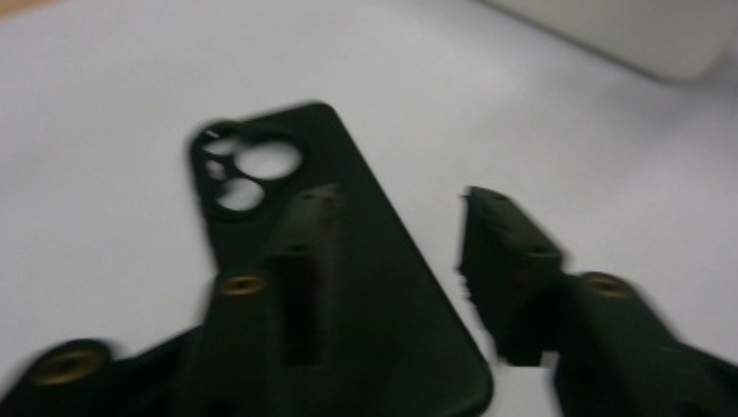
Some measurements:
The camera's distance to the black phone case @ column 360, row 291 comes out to 14.9 centimetres.
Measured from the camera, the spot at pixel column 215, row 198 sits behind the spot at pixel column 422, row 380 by 4.0 centimetres.
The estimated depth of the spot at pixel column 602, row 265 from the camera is 17.3 centimetres.
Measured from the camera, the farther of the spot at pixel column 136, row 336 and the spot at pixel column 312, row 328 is the spot at pixel column 136, row 336.
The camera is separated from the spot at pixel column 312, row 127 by 20.0 centimetres.
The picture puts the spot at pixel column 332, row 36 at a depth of 26.8 centimetres.
